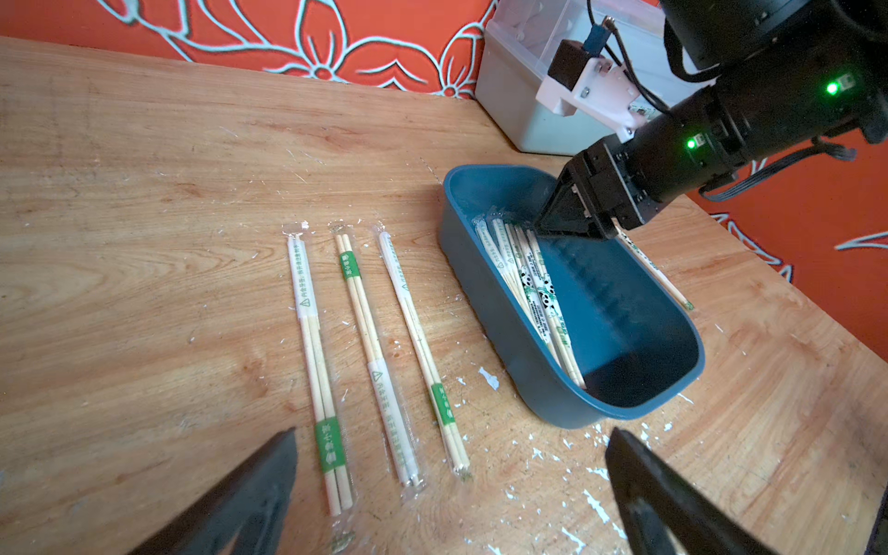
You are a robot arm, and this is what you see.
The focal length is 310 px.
How much reach is still needed along the approach axis to get level with the blue storage box at (x=633, y=332), in m? Answer in a sentence. -> Counting only the direction the gripper points, the blue storage box at (x=633, y=332) is ahead of the jaw tips by 0.181 metres.
What's the horizontal offset of the blue storage box at (x=633, y=332) from the tool tip in this view, in m? Answer in a sentence. -> I need to move sideways to line up with the blue storage box at (x=633, y=332), and the move is 0.181 metres right.
